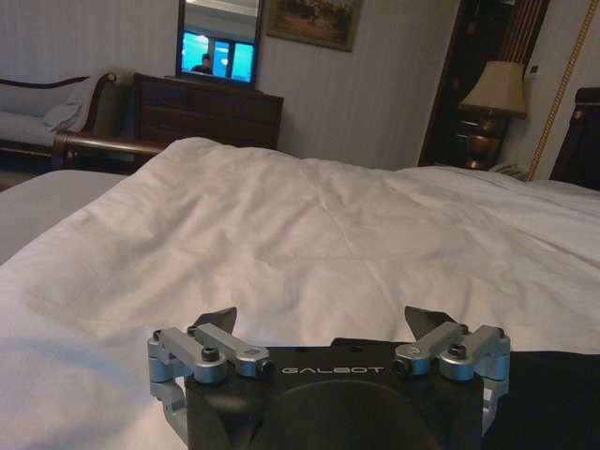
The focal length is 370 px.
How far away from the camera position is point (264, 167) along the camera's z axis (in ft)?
3.904

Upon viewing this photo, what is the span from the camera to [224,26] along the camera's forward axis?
10.090 ft

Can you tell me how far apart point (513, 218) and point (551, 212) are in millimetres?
109

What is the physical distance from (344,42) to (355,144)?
919 millimetres

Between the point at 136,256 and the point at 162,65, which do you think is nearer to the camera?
the point at 136,256

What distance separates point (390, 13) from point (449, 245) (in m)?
3.231

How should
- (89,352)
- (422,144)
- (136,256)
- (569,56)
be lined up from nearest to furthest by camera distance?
(89,352), (136,256), (569,56), (422,144)

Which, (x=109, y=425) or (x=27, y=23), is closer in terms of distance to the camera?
(x=109, y=425)

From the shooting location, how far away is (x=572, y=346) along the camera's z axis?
1.595 feet

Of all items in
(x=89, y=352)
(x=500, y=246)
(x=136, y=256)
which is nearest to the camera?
(x=89, y=352)

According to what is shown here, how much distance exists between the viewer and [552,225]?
0.989 meters

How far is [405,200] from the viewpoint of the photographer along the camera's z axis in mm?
1124

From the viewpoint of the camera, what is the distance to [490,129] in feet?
8.131

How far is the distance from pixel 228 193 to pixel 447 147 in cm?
317.0

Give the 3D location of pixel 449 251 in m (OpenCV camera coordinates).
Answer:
(0.293, 0.043, 0.735)

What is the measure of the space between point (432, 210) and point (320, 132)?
2658 mm

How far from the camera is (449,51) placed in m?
3.408

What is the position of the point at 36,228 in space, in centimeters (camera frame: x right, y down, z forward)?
(-66.9, -0.4, 92.2)

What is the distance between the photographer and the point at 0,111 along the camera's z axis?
2833 millimetres

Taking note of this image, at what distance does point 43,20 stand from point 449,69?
3.433 m

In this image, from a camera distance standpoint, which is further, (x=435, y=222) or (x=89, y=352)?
(x=435, y=222)

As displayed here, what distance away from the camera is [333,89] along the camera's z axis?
11.231ft

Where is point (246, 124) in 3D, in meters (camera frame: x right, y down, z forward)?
(-0.445, -0.841, 2.942)
